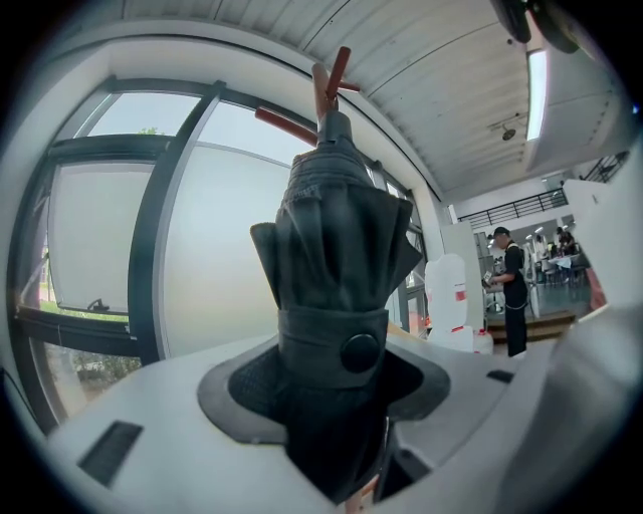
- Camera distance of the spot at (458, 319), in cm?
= 67.8
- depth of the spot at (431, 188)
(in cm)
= 217.7
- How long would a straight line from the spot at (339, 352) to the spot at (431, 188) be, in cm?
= 308.9
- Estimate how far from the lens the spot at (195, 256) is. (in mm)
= 523
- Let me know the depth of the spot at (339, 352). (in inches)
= 2.6
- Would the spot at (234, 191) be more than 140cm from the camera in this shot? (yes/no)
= No.
